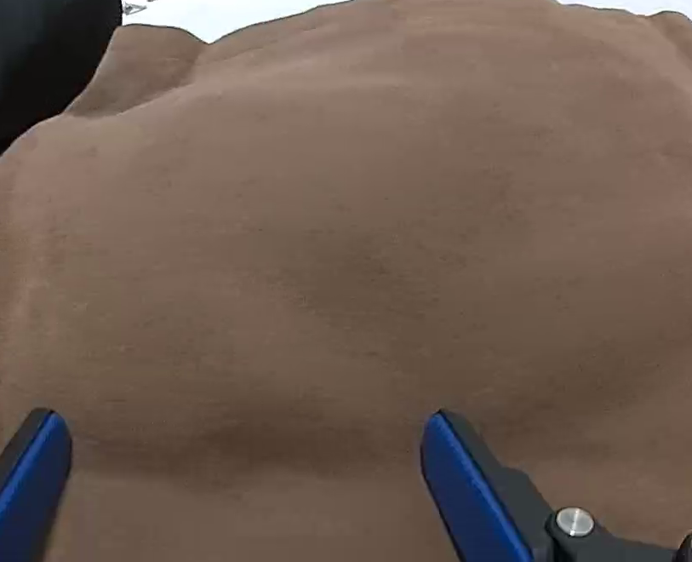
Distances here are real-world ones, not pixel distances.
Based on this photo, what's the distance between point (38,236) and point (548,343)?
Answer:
approx. 15.2 cm
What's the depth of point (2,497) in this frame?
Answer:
approx. 7.1 cm
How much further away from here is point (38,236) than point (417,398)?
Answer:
approx. 2.4 cm
